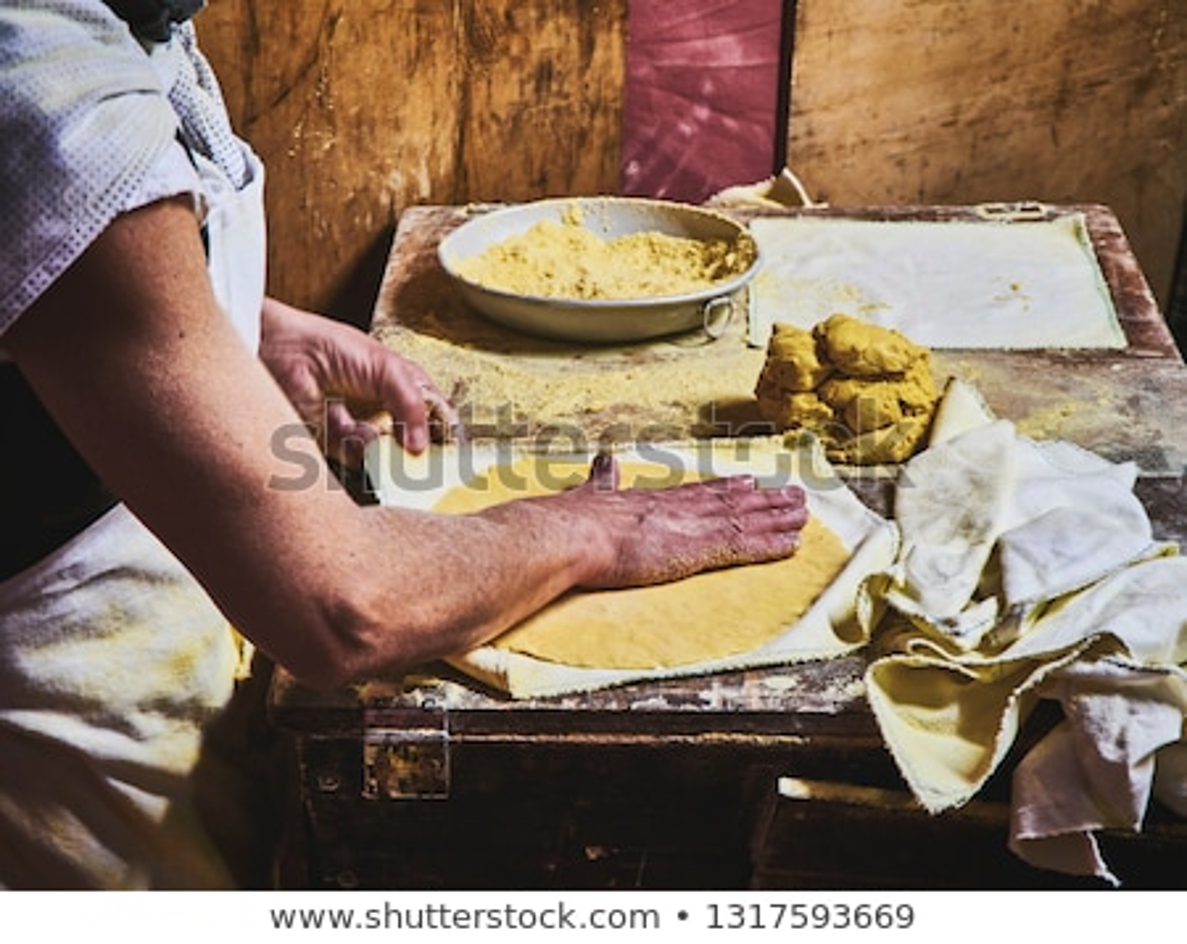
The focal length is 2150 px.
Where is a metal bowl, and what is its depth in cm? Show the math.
Position in the image: (602, 309)
Endpoints: (441, 265), (750, 278)
Size in the image = sqrt((750 - 441)^2 + (278 - 265)^2) = 309 px
True size ≈ 28.0 cm
Distance from the camera = focal length * true size / size in the image = 2150 * 28.0 / 309 = 194.8 cm
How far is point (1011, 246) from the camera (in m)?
2.179
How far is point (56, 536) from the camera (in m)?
1.492
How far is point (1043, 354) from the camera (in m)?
1.940
